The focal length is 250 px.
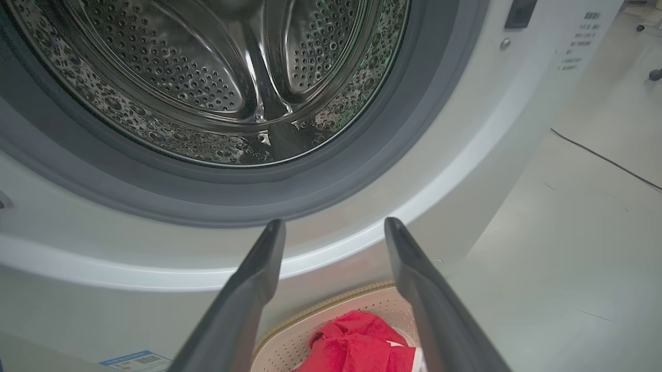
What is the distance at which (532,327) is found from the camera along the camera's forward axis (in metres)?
0.583

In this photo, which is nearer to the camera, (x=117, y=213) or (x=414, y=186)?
(x=117, y=213)

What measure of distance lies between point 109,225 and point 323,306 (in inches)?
9.75

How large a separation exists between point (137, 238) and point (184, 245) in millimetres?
34

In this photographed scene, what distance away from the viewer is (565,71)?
0.187 metres

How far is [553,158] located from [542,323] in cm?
49.0

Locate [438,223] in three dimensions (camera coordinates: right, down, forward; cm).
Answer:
(13.3, 3.0, 31.2)

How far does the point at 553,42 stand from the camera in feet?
0.563

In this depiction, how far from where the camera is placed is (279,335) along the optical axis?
33.0 centimetres

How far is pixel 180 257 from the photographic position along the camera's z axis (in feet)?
0.727

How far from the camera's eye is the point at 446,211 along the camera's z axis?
0.295 m

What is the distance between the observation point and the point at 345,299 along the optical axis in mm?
346

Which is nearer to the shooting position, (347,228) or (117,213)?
(117,213)

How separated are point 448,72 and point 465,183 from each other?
0.412 feet

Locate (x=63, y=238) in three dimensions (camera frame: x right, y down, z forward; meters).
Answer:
(-0.192, 0.028, 0.174)

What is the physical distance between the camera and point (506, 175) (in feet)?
0.904

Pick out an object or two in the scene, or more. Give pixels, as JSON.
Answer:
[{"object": "black cable", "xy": [605, 160]}, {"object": "bare steel drum", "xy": [207, 78]}]
